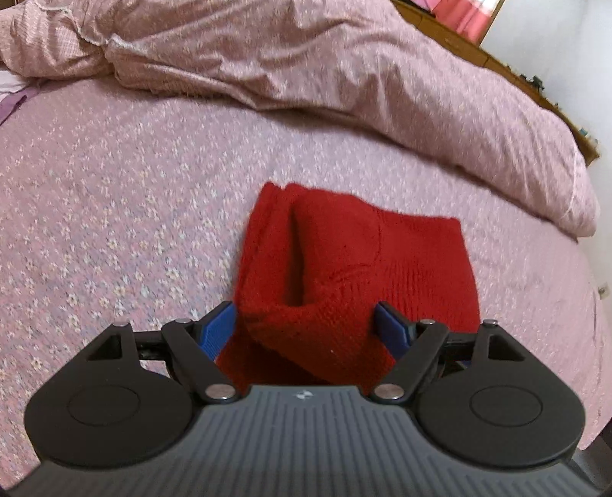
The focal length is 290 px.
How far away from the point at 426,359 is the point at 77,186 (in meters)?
0.363

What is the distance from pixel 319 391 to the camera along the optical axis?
6.1 cm

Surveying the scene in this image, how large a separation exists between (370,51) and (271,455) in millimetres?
502

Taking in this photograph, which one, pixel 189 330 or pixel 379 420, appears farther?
pixel 189 330

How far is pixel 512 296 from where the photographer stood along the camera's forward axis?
1.169 feet

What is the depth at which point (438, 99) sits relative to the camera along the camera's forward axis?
41.7 cm

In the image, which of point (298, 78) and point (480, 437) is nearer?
point (480, 437)

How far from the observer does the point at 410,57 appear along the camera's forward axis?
42.2 cm

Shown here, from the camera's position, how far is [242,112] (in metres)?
0.420

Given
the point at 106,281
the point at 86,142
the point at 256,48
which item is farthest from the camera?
the point at 256,48

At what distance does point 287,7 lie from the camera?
0.351m

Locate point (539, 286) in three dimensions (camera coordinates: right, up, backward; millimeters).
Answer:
(436, -86, -396)

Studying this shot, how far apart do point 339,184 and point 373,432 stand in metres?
0.352

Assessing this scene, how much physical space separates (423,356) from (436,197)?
415 millimetres

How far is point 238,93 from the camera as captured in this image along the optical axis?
407 millimetres

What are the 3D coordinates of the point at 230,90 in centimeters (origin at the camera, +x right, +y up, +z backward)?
(-11.9, 23.9, -40.2)

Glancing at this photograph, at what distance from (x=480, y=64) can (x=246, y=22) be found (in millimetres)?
2238

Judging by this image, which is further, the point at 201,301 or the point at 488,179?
the point at 488,179

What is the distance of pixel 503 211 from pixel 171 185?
598 mm

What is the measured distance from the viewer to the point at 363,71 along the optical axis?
15.22 inches

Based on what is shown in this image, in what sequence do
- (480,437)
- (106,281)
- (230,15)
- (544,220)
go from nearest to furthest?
(480,437)
(106,281)
(230,15)
(544,220)

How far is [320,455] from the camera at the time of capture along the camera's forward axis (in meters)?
0.042

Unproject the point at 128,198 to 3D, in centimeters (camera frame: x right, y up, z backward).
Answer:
(-19.2, 4.6, -26.7)
